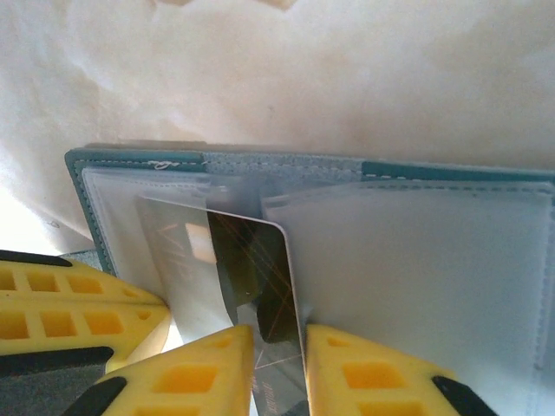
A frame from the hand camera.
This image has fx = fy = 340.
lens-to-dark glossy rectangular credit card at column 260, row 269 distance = 0.097 m
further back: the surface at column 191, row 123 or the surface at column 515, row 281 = the surface at column 191, row 123
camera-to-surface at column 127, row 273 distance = 0.130 m
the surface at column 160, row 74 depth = 0.089 m
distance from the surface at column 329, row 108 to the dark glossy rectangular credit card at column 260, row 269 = 0.048 m
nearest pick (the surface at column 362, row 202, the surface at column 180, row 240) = the surface at column 362, row 202
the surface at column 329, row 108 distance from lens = 0.073 m
